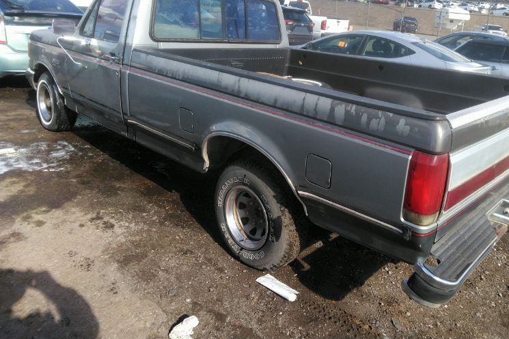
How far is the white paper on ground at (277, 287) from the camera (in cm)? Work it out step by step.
Opposite edges: (260, 276), (296, 298)
Actual size ≈ 30.4 cm
Apparent size = √((296 - 260)² + (298 - 276)²) = 42 px
Focal length ≈ 430 px
Depth = focal length × actual size / apparent size = 430 × 30.4 / 42 = 311.2 cm
